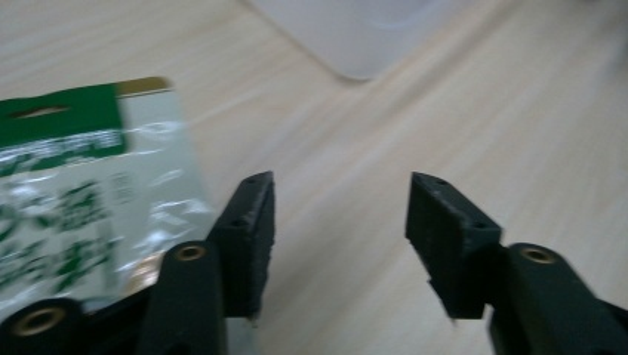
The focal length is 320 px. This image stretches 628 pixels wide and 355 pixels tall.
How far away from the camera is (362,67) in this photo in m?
0.193

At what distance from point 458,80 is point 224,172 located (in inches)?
6.60

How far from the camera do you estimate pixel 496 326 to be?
0.067 meters

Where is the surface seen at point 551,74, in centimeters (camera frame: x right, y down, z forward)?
(17.5, -7.6, 23.5)

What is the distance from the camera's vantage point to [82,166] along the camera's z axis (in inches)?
6.16

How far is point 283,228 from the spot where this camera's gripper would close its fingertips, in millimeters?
55

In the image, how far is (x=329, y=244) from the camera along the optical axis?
0.521 ft

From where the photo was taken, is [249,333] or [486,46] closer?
[249,333]

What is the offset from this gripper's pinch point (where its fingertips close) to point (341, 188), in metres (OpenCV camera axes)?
(0.005, -0.002, 0.060)

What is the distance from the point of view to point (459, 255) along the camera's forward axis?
0.240 feet

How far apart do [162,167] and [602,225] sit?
0.808 ft

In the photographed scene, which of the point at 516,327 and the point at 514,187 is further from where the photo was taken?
the point at 514,187

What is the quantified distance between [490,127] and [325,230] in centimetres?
13.0

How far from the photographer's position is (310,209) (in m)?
0.166

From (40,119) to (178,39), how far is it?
89mm

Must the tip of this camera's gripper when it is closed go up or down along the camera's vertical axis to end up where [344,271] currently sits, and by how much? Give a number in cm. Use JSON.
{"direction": "down", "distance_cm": 3.7}

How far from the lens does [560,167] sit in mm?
198

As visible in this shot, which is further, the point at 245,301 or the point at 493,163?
the point at 493,163

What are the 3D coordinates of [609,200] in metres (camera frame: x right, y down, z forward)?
(0.177, 0.013, 0.192)

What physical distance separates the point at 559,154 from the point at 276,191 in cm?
18.0

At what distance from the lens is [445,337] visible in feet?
0.480

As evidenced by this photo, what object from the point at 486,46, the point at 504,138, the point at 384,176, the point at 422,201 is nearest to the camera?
the point at 422,201

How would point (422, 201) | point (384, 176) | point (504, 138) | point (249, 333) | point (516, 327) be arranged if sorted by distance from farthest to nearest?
point (504, 138), point (384, 176), point (249, 333), point (422, 201), point (516, 327)

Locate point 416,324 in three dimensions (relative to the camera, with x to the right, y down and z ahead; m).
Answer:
(0.047, 0.068, 0.148)

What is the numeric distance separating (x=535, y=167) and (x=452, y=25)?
0.411 ft

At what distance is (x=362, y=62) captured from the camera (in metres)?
0.189

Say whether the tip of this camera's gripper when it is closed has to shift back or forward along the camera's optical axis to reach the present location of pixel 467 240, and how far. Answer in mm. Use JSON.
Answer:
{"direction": "back", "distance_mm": 42}
